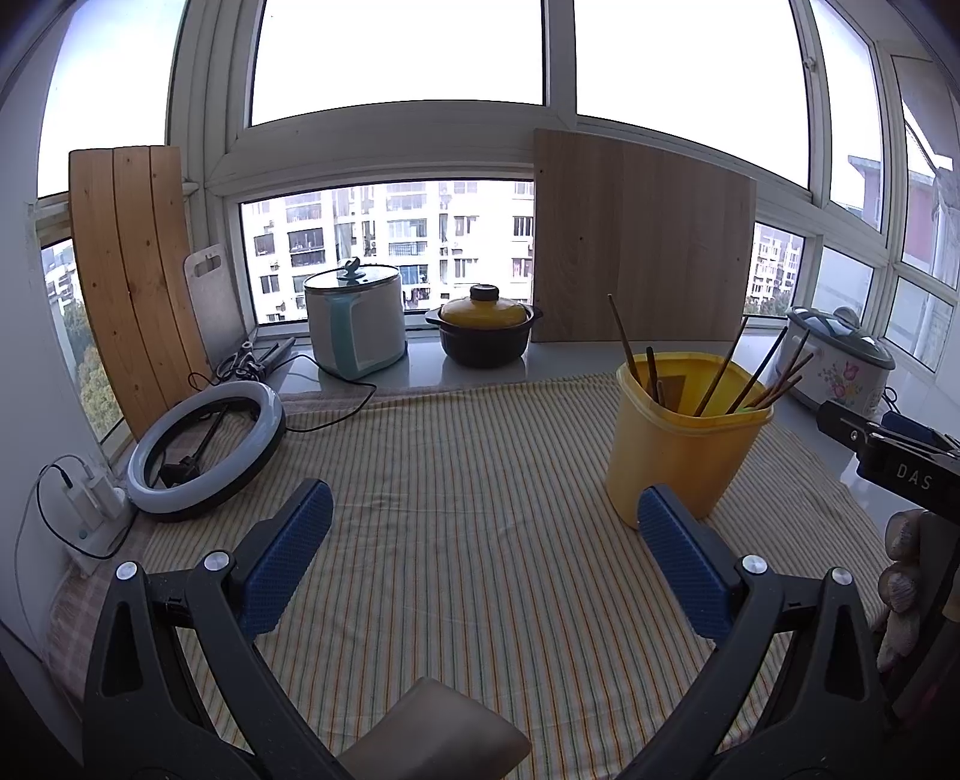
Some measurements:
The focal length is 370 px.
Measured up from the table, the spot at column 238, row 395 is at 0.036 metres.
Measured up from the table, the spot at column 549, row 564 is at 0.000 metres.
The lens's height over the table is 0.278 metres.
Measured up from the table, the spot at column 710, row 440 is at 0.122 metres.
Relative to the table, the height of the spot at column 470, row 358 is 0.016 metres.
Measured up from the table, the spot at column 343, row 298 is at 0.135 metres.
